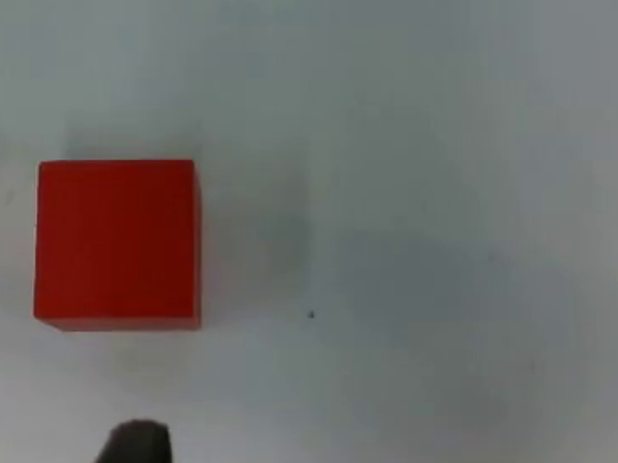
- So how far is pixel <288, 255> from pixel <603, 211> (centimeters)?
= 10.7
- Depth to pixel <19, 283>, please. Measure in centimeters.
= 34.4
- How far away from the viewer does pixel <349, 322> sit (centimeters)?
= 34.7
